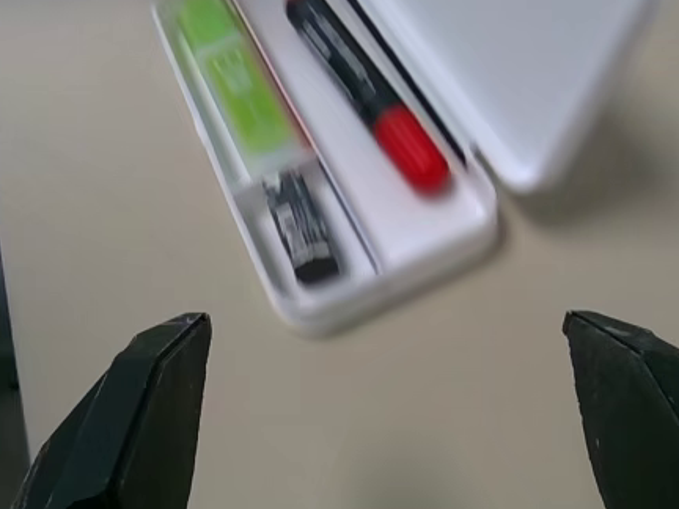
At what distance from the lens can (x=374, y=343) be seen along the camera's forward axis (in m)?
0.21

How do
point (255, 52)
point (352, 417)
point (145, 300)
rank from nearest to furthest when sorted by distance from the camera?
point (352, 417), point (145, 300), point (255, 52)

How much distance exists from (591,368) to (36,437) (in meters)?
0.19

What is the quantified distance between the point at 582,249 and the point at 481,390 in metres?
0.06

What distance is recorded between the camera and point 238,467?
19.7 cm

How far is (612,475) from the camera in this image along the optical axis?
100 mm

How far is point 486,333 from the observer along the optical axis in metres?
0.20

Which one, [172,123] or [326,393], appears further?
[172,123]

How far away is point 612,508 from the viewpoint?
0.325ft

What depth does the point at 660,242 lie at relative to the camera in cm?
21.0

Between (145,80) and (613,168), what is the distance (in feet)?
0.69

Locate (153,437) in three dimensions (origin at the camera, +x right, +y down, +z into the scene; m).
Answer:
(-0.027, 0.026, 0.087)

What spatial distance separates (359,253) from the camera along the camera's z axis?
0.23 meters

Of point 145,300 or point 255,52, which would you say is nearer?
point 145,300

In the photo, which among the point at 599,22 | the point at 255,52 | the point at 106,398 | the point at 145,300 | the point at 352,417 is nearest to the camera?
the point at 106,398

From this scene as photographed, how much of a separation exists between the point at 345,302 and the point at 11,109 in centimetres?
20.6

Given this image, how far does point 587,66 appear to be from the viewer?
0.18 metres

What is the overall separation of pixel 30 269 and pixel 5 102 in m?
0.11

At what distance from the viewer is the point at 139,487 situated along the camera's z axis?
0.08 meters

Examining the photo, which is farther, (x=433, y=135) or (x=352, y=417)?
(x=433, y=135)

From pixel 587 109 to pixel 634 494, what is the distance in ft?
0.40

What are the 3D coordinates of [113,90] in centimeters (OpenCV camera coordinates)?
(-10.7, -7.8, 30.1)

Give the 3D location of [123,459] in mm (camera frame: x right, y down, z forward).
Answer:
(-28, 26, 78)
